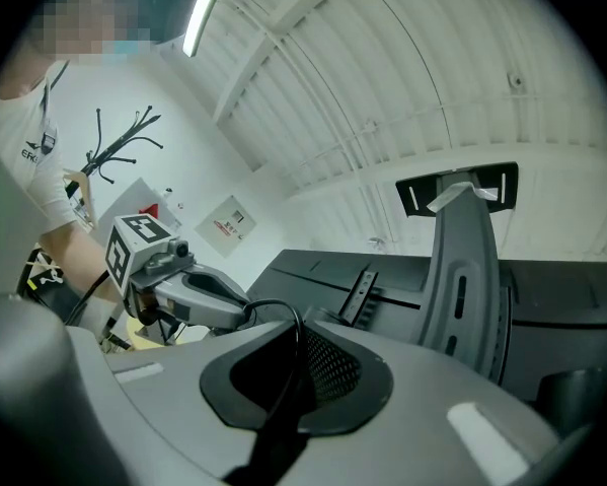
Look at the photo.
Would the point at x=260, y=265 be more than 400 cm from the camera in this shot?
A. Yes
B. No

B.

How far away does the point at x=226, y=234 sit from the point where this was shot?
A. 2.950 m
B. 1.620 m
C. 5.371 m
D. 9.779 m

B.

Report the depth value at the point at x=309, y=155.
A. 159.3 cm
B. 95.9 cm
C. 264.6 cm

A.

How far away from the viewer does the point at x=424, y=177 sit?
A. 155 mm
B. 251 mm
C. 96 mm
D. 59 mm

B.

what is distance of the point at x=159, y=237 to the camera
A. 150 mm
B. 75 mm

A.

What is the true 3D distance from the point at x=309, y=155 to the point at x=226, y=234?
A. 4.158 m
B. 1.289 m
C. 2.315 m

B.

